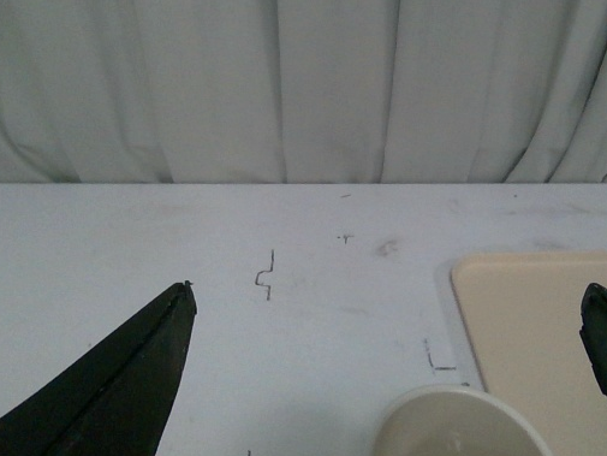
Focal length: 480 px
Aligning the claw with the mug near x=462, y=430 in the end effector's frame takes 65 mm to the right and 196 mm down.
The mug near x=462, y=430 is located 225 mm from the end effector's fingertips.
